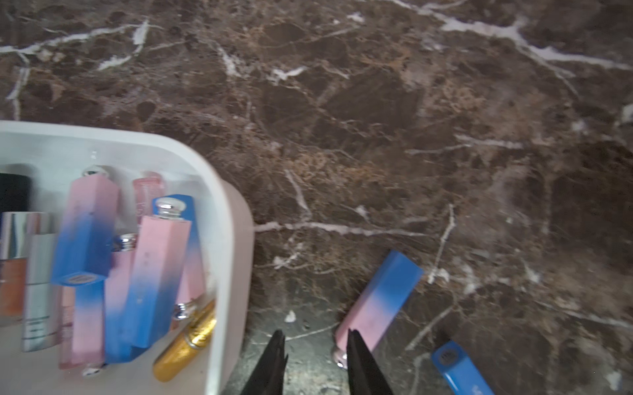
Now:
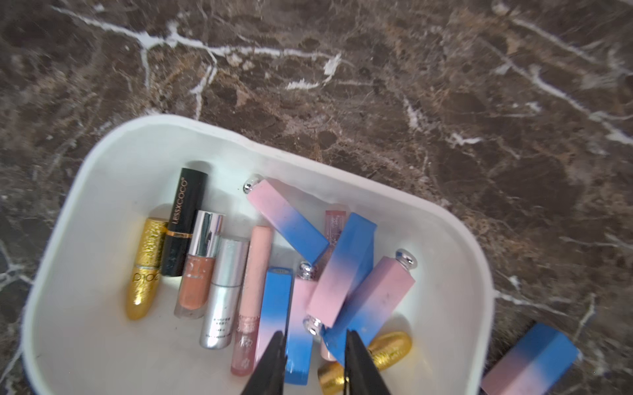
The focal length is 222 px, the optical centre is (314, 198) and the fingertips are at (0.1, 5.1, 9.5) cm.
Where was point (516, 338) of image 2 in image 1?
[372, 272]
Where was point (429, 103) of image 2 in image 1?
[245, 45]
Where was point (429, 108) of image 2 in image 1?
[245, 50]
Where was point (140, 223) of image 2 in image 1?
out of view
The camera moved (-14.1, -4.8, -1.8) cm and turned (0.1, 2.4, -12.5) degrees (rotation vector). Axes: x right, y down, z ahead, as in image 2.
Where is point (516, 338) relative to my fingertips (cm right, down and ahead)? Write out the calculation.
Match in image 1: (372, 272)
Lens distortion: small
Corrected for the turn = (372, 272) rotated by (-0.1, -2.4, 12.5) degrees = (345, 282)
Disparity in x = 345 - 516 = -171 px
Pixels from centre = 345 - 314 = 31 px
Depth = (focal length · move right - pixels from centre · move ahead) / disparity = (222 · (-14.1) - 31 · (-1.8)) / (-171) = (-3130.2 - (-55.8)) / (-171) = -3074.4 / (-171) = 18.0 cm
Right of the camera ≈ 16.5 cm
Down from the camera ≈ 10.6 cm
Offset = (right, down, depth) - fingertips = (16.5, 10.6, 18.0) - (0.1, 5.1, 9.5) = (16.4, 5.5, 8.5) cm
Between the fingers? no
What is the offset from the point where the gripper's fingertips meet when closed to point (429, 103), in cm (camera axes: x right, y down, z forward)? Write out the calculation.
Match in image 1: (245, 45)
Lens distortion: small
Corrected for the turn = (245, 45) rotated by (-0.1, -2.4, 12.5) degrees = (270, 32)
Disparity in x = 270 - 429 = -159 px
Pixels from centre = 270 - 314 = -44 px
Depth = (focal length · move right - pixels from centre · move ahead) / disparity = (222 · (-14.1) - (-44) · (-1.8)) / (-159) = (-3130.2 - 79.2) / (-159) = -3209.4 / (-159) = 20.2 cm
Right of the camera ≈ 10.5 cm
Down from the camera ≈ -8.0 cm
Offset = (right, down, depth) - fingertips = (10.5, -8.0, 20.2) - (0.1, 5.1, 9.5) = (10.4, -13.1, 10.7) cm
Between the fingers? no
